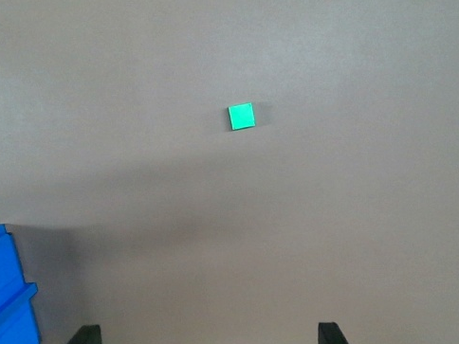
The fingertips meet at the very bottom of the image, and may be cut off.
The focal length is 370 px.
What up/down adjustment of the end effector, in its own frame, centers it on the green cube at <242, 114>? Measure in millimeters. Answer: You'd move 139mm up.
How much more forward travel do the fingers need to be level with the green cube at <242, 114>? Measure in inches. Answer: About 16.3in along the axis.
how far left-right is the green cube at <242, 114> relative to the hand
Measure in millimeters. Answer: For the green cube at <242, 114>: 26mm right.
